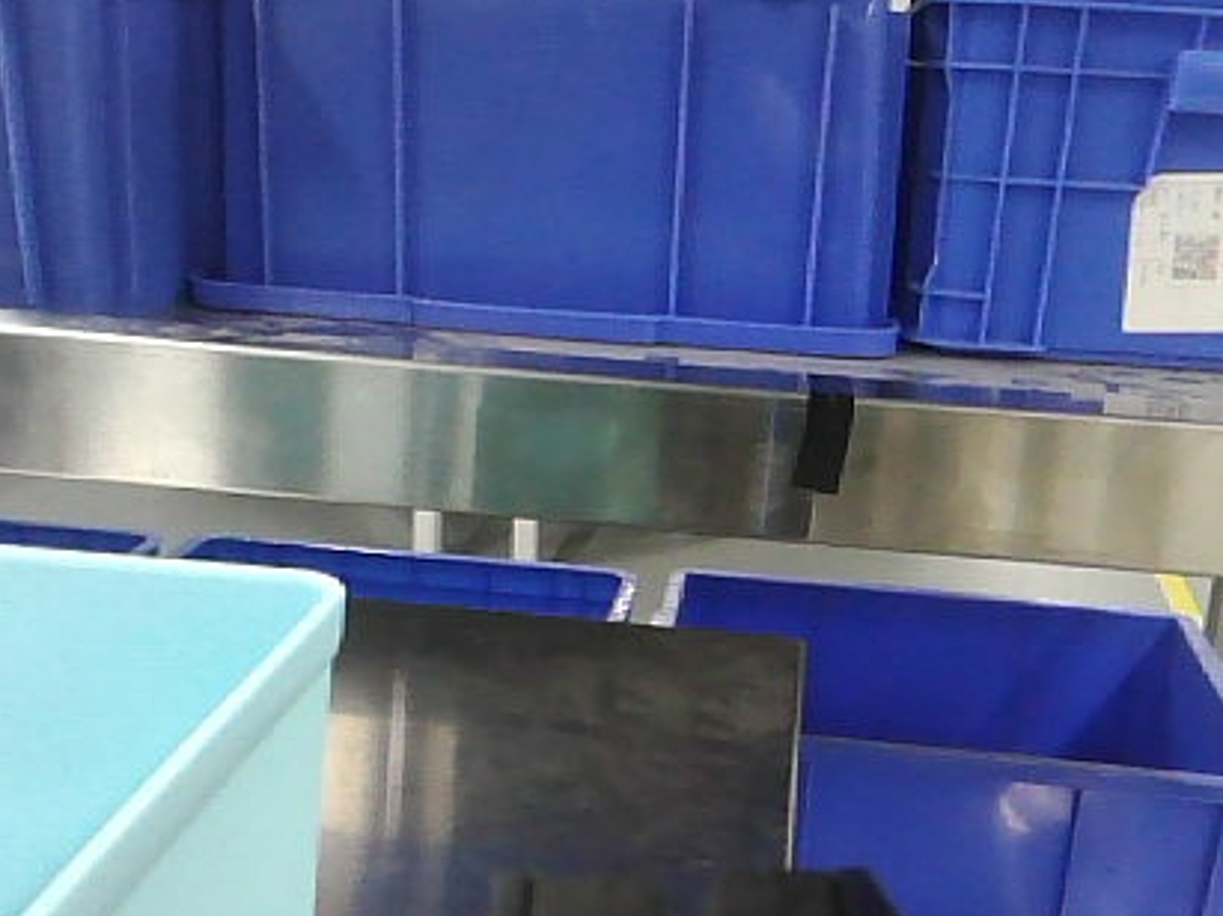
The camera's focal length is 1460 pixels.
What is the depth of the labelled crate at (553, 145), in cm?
71.6
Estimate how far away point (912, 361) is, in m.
0.71
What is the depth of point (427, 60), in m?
0.70
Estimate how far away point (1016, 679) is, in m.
1.30
